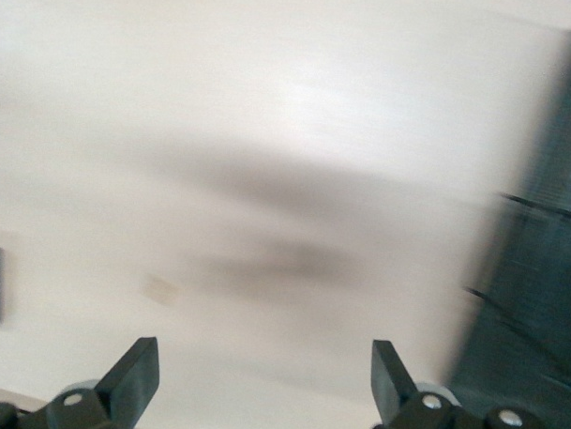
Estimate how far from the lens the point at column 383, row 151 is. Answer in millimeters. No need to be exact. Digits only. 305
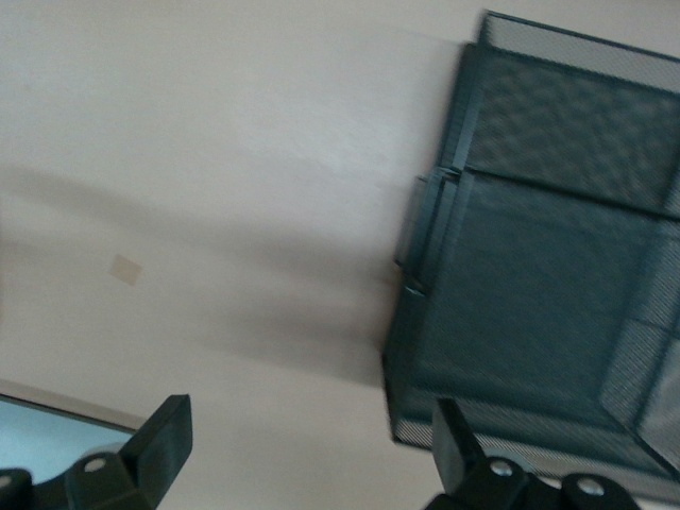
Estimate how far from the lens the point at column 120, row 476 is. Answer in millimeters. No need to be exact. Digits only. 103
